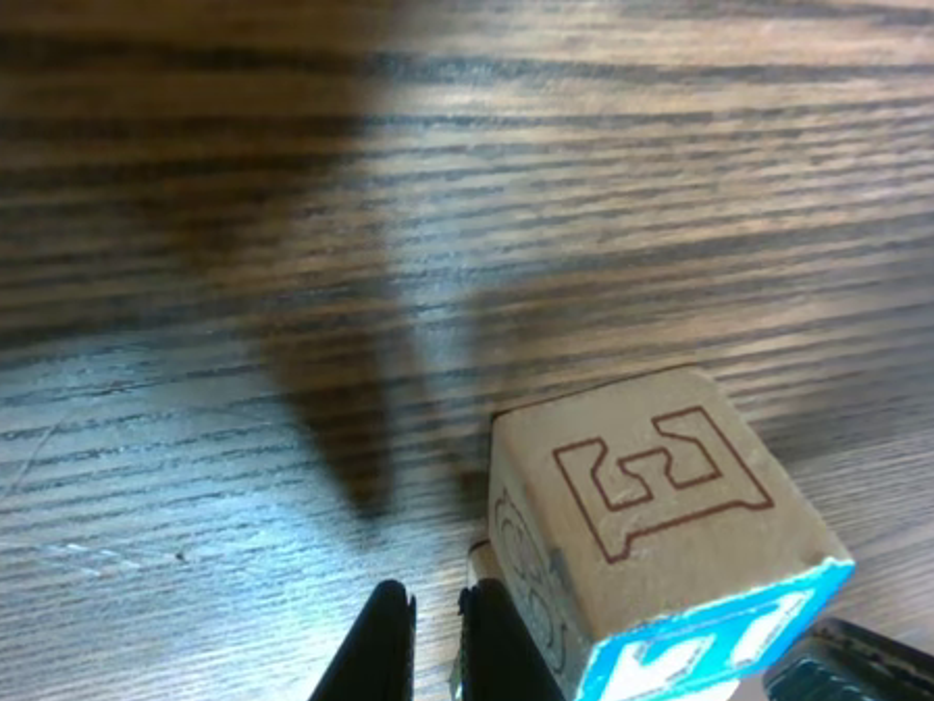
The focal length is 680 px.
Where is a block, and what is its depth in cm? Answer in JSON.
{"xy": [672, 560], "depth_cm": 7.2}
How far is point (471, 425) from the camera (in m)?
0.086
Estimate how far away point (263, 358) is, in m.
0.069
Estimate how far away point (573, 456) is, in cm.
8.1
